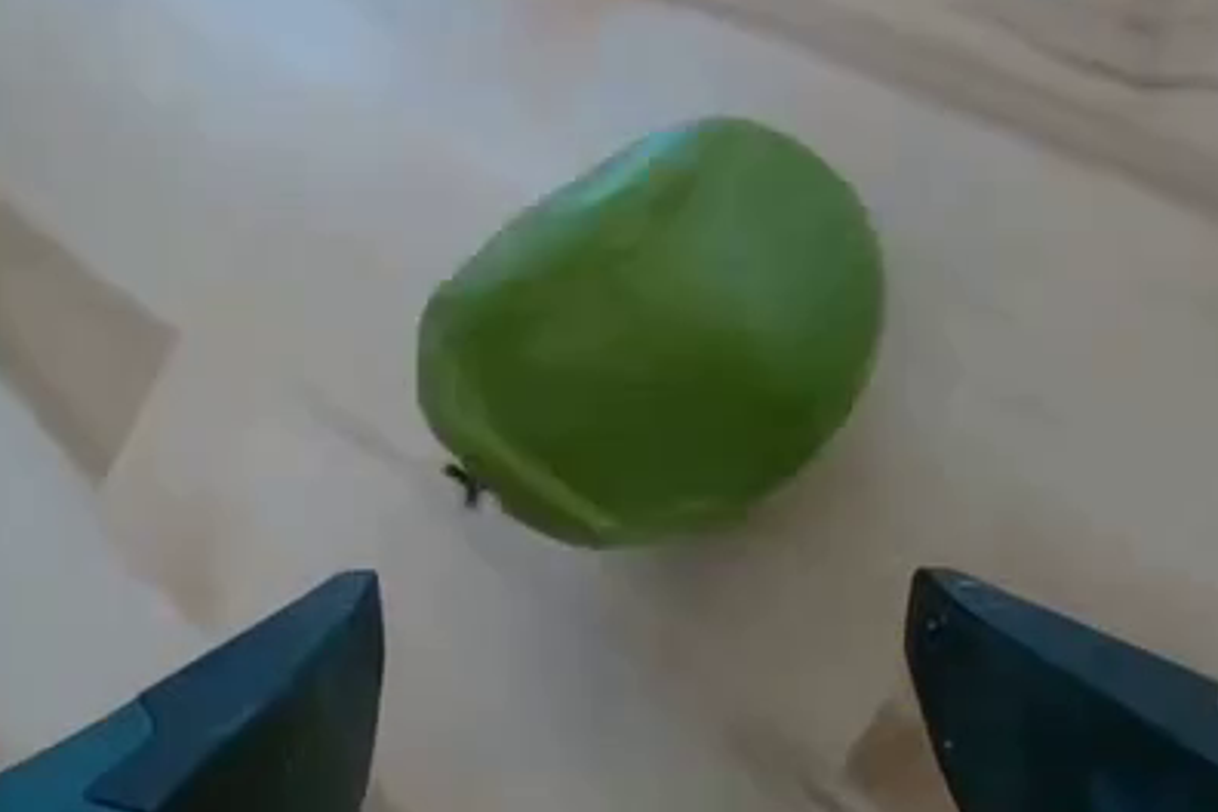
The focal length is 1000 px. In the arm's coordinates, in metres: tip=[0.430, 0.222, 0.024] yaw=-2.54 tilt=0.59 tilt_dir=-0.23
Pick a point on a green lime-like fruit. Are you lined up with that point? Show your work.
Green lime-like fruit: at (650, 333)
Where the gripper would land: (724, 593)
Offset right in the image ≈ 0.004 m
Offset up in the image ≈ 0.027 m
Image right, in the arm's axes = (cos(yaw), sin(yaw)) = (cos(-2.54), sin(-2.54)) = (-0.824, -0.566)
Image up, in the arm's axes = (-sin(yaw), cos(yaw)) = (0.566, -0.824)
Move = offset right × image right + offset up × image up = 0.004 × (-0.824, -0.566) + 0.027 × (0.566, -0.824) = (0.012, -0.025) m
Goal = tip + move = (0.430, 0.222) + (0.012, -0.025) = (0.442, 0.197) m
Length of the move = √(0.012² + (-0.025)²) = 0.028 m
Lined up (within 0.02 m)? 0.028 ≥ 0.02, so no
